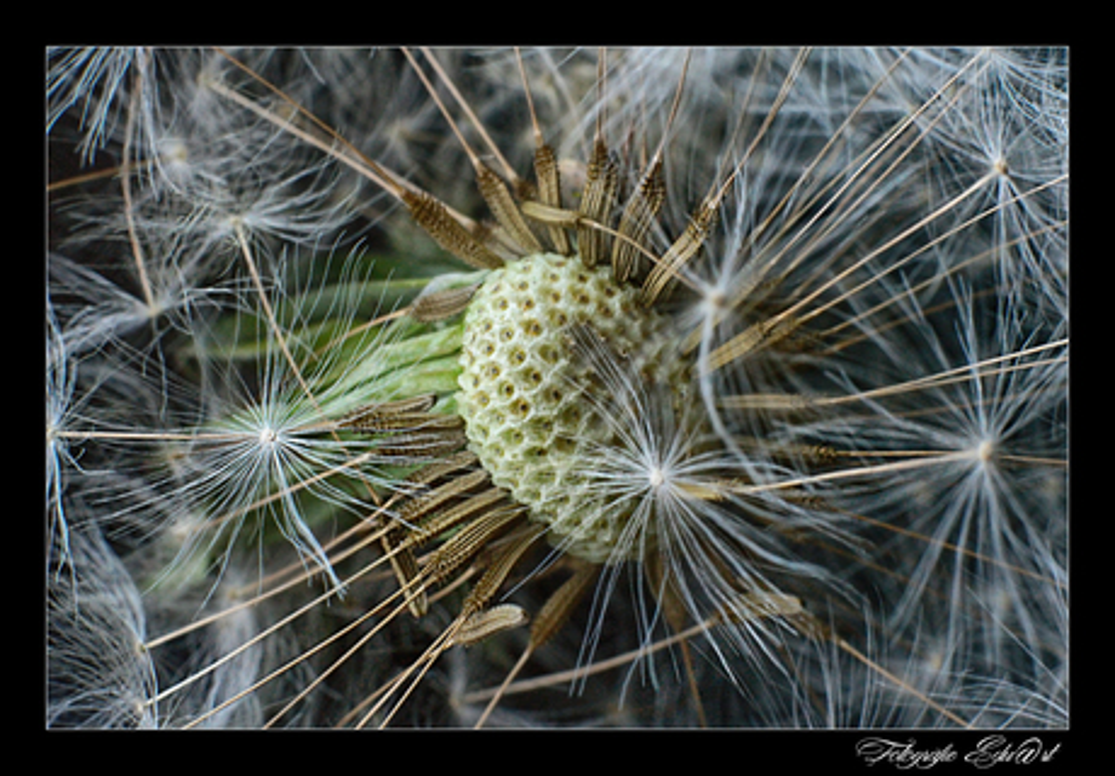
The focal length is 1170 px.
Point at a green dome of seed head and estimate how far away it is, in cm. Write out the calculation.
Position in the image: (553, 389)
Endpoints: (549, 255), (558, 544)
Span in pixels = √((558 − 549)² + (544 − 255)²) = 289 px
Real span ≈ 1.1 cm
Depth = focal length × real span ÷ span in pixels = 1170 × 1.1 ÷ 289 = 4.5 cm
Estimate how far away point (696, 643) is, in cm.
4.5
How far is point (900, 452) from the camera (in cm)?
4.3
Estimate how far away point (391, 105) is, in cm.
4.7
